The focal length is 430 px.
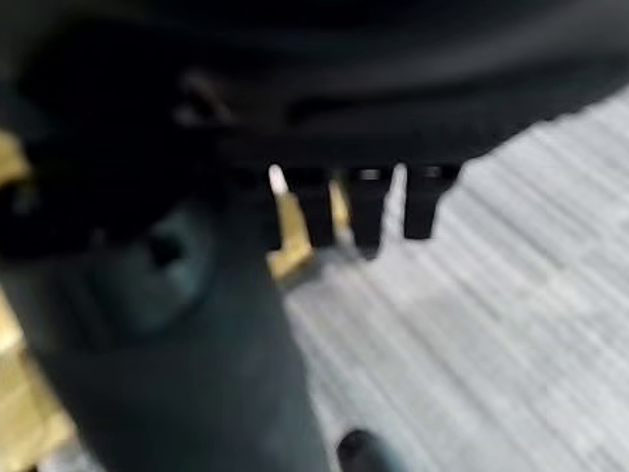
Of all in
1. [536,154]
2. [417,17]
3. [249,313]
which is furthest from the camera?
[536,154]

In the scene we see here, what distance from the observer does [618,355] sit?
0.483 metres

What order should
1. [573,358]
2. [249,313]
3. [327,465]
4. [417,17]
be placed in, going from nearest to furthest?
[417,17], [249,313], [327,465], [573,358]

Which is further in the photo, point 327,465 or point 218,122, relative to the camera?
point 327,465

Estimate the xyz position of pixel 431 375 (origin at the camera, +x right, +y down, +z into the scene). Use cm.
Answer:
(15.4, 18.2, 53.7)

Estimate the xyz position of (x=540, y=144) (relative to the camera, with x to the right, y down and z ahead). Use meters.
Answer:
(0.354, -0.143, 0.632)

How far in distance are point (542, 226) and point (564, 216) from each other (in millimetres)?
35

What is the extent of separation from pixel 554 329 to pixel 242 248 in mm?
558

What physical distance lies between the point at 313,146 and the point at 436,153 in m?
0.020

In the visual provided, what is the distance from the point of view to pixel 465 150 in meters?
0.067

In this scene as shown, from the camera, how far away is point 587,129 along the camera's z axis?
620 millimetres

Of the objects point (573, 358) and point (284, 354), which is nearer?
point (284, 354)

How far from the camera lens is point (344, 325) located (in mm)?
601

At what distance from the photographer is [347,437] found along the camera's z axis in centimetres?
52.3

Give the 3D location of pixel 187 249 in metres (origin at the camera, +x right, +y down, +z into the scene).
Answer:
(-0.019, 0.002, 0.067)

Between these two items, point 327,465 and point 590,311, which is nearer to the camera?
point 327,465

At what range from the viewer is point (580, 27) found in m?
0.045

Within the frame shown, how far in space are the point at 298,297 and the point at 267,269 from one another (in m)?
0.565

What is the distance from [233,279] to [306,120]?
0.098ft

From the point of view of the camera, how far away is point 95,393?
2.86 inches

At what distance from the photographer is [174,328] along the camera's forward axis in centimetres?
6.8

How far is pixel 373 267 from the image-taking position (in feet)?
2.052

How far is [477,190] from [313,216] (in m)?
0.569
